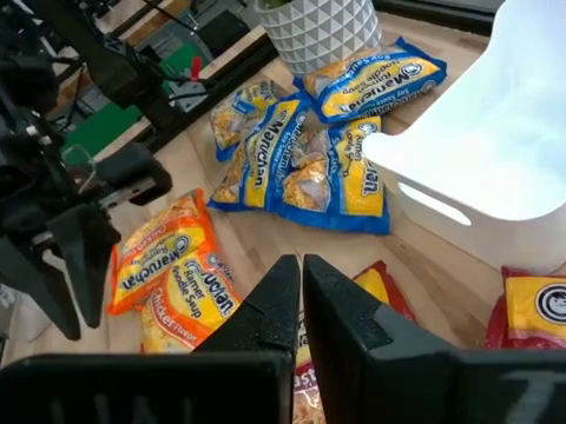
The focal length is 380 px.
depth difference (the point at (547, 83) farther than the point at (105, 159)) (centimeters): 5.9
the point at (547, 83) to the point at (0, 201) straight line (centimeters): 42.6
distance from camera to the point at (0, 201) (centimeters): 24.9
